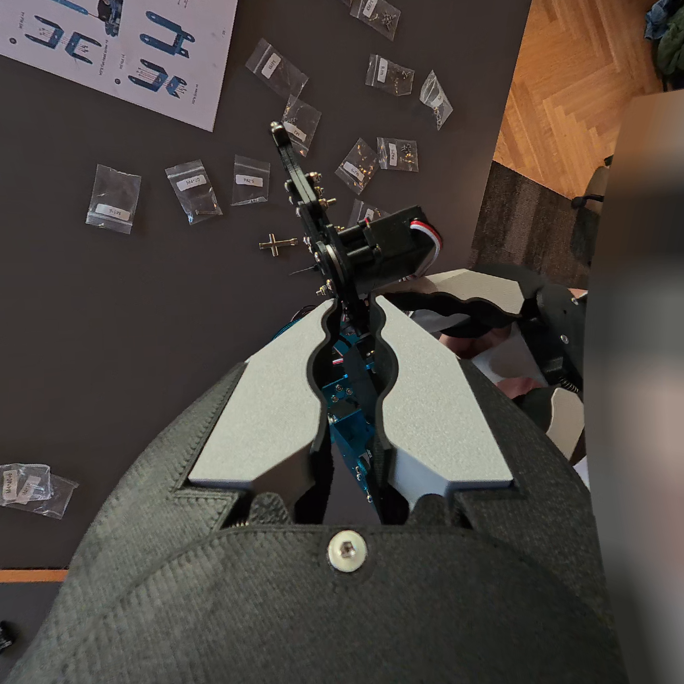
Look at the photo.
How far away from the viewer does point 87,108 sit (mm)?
~327 millimetres.
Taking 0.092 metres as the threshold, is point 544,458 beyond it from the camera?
No.
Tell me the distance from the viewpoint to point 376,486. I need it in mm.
~134 millimetres.
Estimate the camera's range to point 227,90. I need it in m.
~0.357 metres.
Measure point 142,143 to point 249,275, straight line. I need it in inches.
~6.7 inches.
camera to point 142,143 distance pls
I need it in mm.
~343 millimetres.
